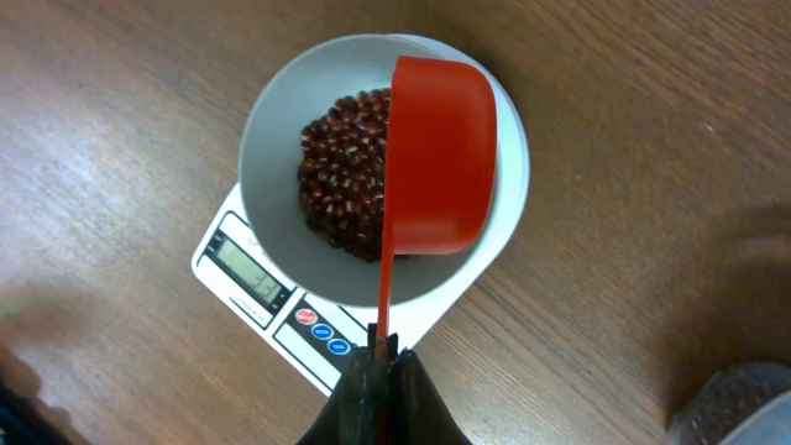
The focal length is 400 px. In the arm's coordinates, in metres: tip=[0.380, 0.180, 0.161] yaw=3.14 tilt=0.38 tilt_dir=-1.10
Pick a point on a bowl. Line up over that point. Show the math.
Bowl: pixel (266, 162)
Spot straight below the gripper: (426, 284)
Gap right in the image ≈ -0.081 m
Gap up in the image ≈ 0.055 m
Image right, in the arm's axes = (cos(yaw), sin(yaw)) = (cos(3.14), sin(3.14)) = (-1.000, 0.002)
Image up, in the arm's axes = (-sin(yaw), cos(yaw)) = (-0.002, -1.000)
Move = gap right * image right + gap up * image up = -0.081 * (-1.000, 0.002) + 0.055 * (-0.002, -1.000) = (0.081, -0.055) m
Goal = tip + move = (0.380, 0.180) + (0.081, -0.055) = (0.461, 0.125) m
Distance to move = sqrt(0.081^2 + (-0.055)^2) = 0.098 m
Lined up already (within 0.02 m)? 0.098 >= 0.02, so no
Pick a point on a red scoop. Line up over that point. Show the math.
Red scoop: pixel (439, 153)
Spot straight below the gripper: (426, 284)
Gap right in the image ≈ 0.010 m
Gap up in the image ≈ 0.051 m
Image right, in the arm's axes = (cos(yaw), sin(yaw)) = (cos(3.14), sin(3.14)) = (-1.000, 0.002)
Image up, in the arm's axes = (-sin(yaw), cos(yaw)) = (-0.002, -1.000)
Move = gap right * image right + gap up * image up = 0.010 * (-1.000, 0.002) + 0.051 * (-0.002, -1.000) = (-0.010, -0.051) m
Goal = tip + move = (0.380, 0.180) + (-0.010, -0.051) = (0.370, 0.129) m
Distance to move = sqrt((-0.010)^2 + (-0.051)^2) = 0.052 m
Lined up already (within 0.02 m)? 0.052 >= 0.02, so no
